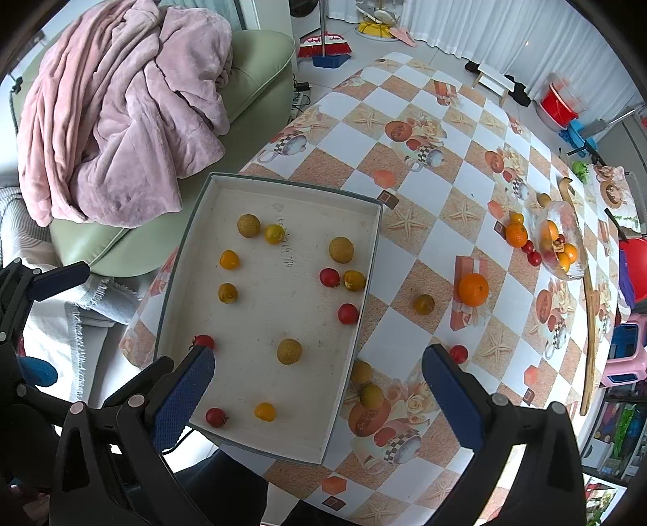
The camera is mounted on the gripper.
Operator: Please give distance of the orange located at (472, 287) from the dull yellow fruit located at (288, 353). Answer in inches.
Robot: 8.2
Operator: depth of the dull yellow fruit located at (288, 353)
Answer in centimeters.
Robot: 23.3
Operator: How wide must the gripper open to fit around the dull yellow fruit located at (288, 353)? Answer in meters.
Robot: 0.025
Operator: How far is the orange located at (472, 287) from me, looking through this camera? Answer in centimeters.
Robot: 23.5
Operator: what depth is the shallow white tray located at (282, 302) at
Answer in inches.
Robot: 10.4
